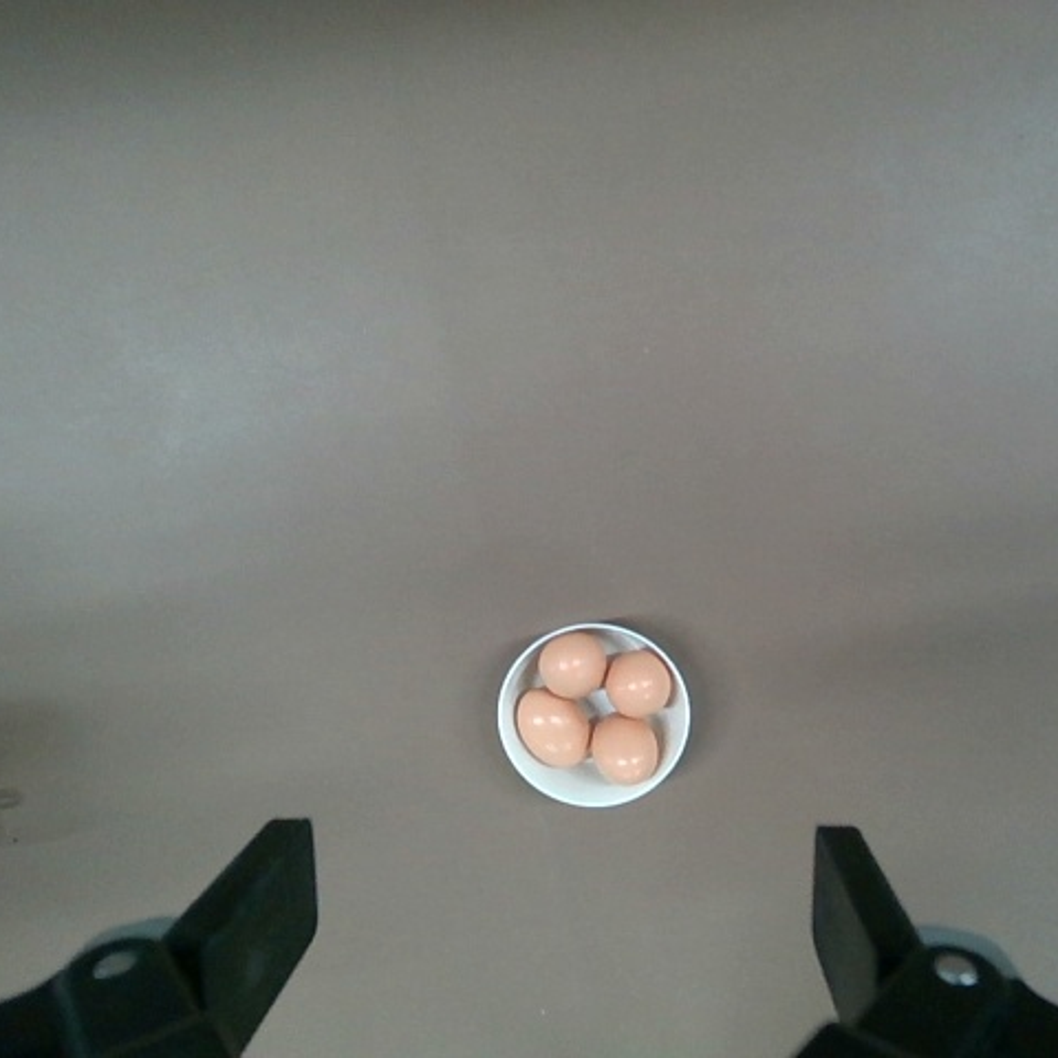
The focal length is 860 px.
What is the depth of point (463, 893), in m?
0.595
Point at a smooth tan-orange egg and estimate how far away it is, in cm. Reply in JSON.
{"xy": [574, 660], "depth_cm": 51.9}
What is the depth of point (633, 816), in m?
0.586
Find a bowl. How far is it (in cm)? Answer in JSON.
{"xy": [580, 783], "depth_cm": 54.9}
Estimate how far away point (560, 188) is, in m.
0.530
